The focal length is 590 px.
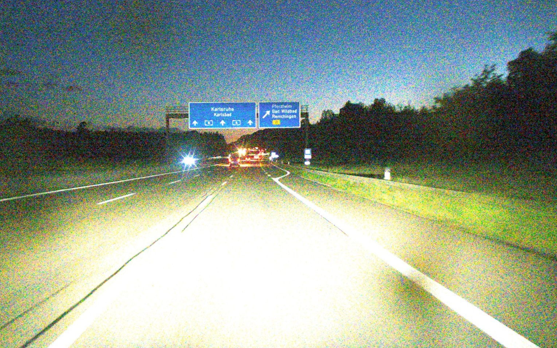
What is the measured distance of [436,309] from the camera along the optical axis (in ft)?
20.1

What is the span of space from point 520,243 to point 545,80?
5009cm

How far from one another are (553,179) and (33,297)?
48.2 feet

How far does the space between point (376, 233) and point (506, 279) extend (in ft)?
15.5

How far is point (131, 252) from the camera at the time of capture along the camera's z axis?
932 centimetres

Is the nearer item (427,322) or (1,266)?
(427,322)

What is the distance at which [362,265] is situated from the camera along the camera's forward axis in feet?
28.5

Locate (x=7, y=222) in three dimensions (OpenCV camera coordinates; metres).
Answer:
(-6.10, 1.06, 13.15)

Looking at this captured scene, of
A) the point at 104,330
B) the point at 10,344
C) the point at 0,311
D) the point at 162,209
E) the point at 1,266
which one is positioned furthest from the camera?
the point at 162,209

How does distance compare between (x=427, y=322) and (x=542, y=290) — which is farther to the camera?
(x=542, y=290)

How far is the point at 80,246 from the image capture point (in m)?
9.89

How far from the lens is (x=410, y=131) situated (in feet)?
175

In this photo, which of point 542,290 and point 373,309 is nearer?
point 373,309

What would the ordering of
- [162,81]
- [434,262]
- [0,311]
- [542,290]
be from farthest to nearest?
[162,81]
[434,262]
[542,290]
[0,311]

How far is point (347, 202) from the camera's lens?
21712mm

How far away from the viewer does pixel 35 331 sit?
501 centimetres

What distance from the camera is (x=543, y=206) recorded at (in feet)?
41.5

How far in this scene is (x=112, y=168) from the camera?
43.5m

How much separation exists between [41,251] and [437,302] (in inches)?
244

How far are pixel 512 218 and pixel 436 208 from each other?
12.7ft

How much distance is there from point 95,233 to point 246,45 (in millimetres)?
69994

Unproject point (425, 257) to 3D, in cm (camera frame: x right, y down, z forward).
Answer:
(232, 126, 940)

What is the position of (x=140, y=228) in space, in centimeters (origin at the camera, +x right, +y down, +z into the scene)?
(-293, 111, 1251)
